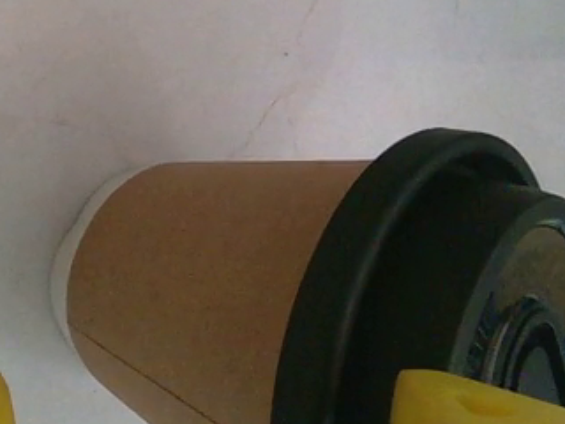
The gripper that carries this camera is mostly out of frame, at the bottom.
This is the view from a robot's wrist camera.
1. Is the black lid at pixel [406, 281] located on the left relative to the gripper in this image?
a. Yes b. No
b.
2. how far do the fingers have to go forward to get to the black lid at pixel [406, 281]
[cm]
1.9 centimetres
